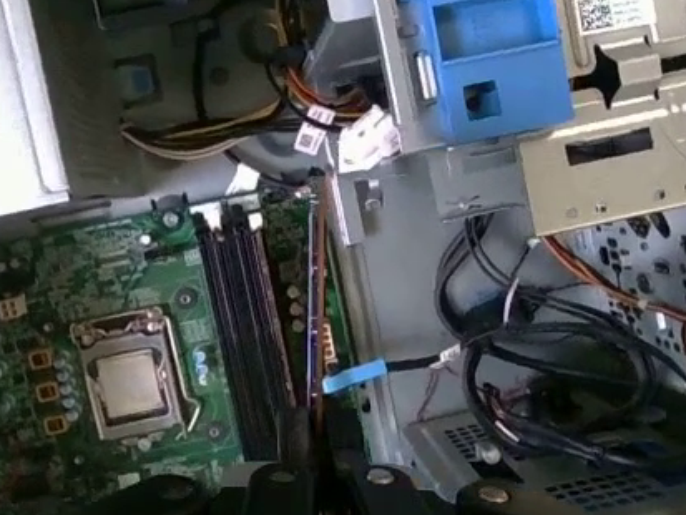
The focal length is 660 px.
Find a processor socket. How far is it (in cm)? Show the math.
Location: (137, 387)
Edges: (120, 314), (152, 433)
Size in the image = sqrt((152 - 120)^2 + (433 - 314)^2) = 123 px
Physical size ≈ 6.7 cm
Distance = focal length * physical size / size in the image = 660 * 6.7 / 123 = 36.0 cm
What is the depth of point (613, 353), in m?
0.368
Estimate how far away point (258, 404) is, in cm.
35.2
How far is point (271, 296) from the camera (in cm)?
34.3
